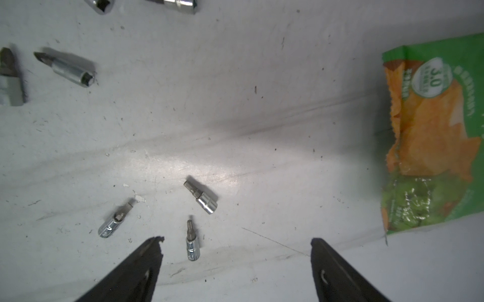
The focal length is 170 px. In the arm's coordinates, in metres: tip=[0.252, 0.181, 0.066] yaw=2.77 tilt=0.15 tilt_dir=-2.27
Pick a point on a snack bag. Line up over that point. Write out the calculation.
Snack bag: at (434, 190)
Going straight down, the gripper lands at: (235, 191)
Offset right in the image ≈ 0.133 m
Offset up in the image ≈ 0.019 m
Image right, in the arm's axes = (cos(yaw), sin(yaw)) = (cos(2.77), sin(2.77)) = (-0.932, 0.363)
Image up, in the arm's axes = (-sin(yaw), cos(yaw)) = (-0.363, -0.932)
Move = offset right × image right + offset up × image up = 0.133 × (-0.932, 0.363) + 0.019 × (-0.363, -0.932) = (-0.131, 0.031) m
Goal = tip + move = (0.252, 0.181) + (-0.131, 0.031) = (0.121, 0.212) m
Length of the move = √((-0.131)² + 0.031²) = 0.135 m
Already lined up (within 0.02 m)? 0.135 ≥ 0.02, so no
